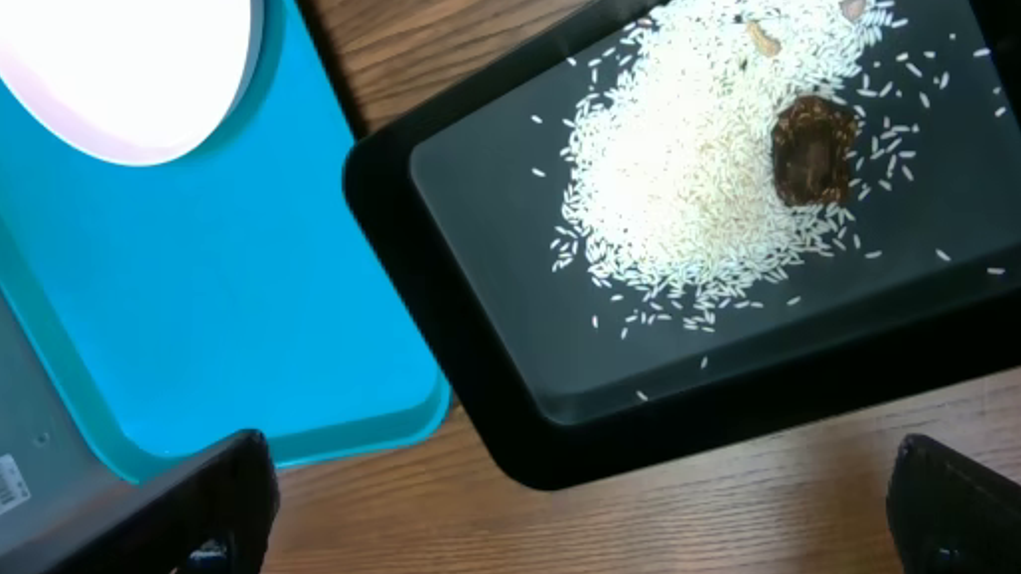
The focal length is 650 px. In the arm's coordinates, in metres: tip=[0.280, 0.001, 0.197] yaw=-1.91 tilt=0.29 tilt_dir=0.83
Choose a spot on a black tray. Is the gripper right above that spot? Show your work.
Black tray: pixel (902, 275)
Going straight down, the gripper lands at: (703, 173)
Offset right in the image: about 0.084 m
Offset up in the image: about -0.038 m
Image right, in the arm's axes = (cos(yaw), sin(yaw)) = (cos(-1.91), sin(-1.91)) = (-0.333, -0.943)
Image up, in the arm's axes = (-sin(yaw), cos(yaw)) = (0.943, -0.333)
Move = offset right * image right + offset up * image up = 0.084 * (-0.333, -0.943) + (-0.038) * (0.943, -0.333) = (-0.064, -0.067) m
Goal = tip + move = (0.280, 0.001) + (-0.064, -0.067) = (0.216, -0.066) m
Distance to move = sqrt((-0.064)^2 + (-0.067)^2) = 0.093 m
Lined up (within 0.02 m)? 0.093 >= 0.02, so no
